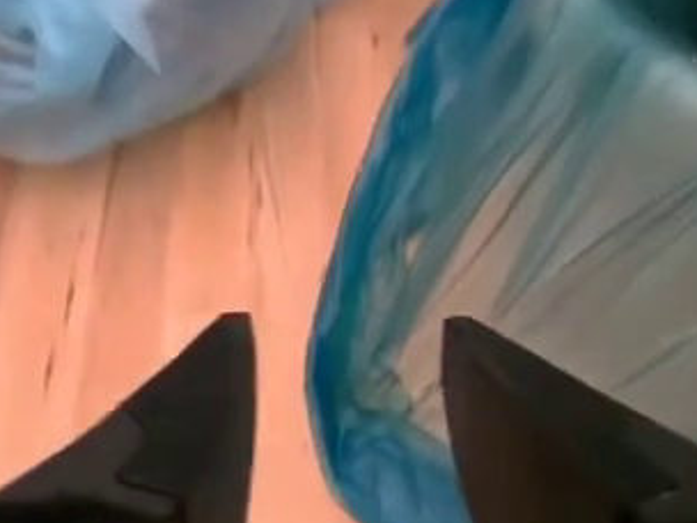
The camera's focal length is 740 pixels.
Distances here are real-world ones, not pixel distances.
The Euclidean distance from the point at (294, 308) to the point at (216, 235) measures 6.8 centimeters.
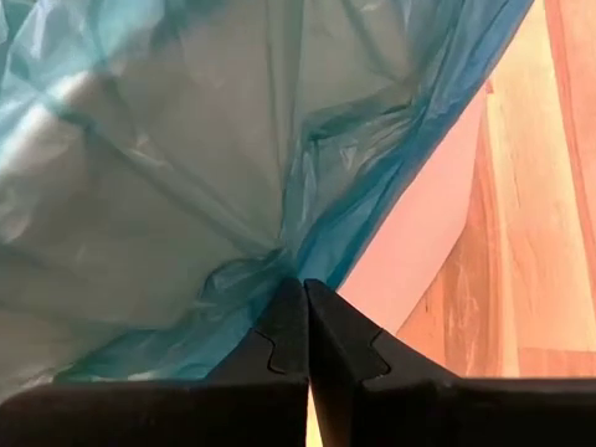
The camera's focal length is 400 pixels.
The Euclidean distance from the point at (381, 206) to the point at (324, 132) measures 2.7 centimeters.
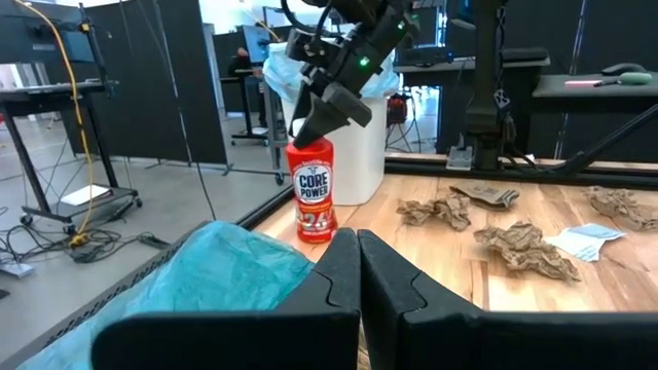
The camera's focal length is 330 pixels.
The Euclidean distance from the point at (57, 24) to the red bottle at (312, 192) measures 252.3 centimeters.
